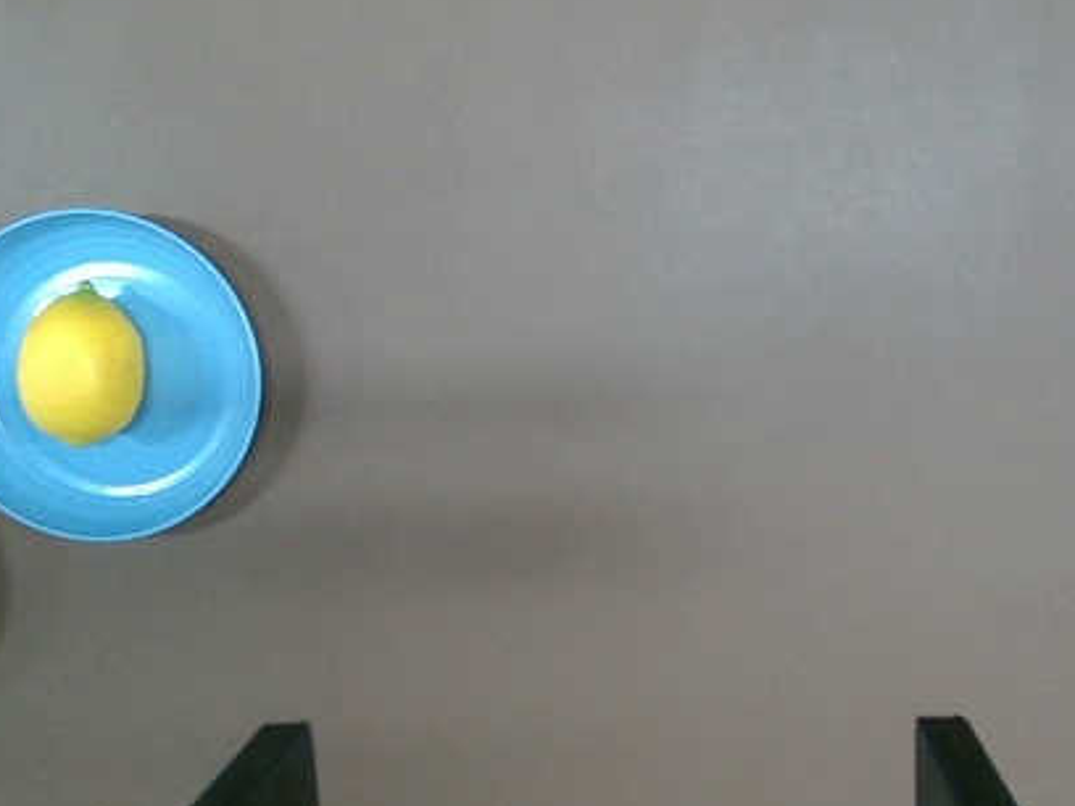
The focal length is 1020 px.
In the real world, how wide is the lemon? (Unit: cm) ~7.4 centimetres
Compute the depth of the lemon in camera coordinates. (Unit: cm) ~55.7 centimetres
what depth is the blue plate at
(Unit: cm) ~61.1 centimetres
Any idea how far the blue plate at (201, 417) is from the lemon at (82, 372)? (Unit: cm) ~7.3 centimetres
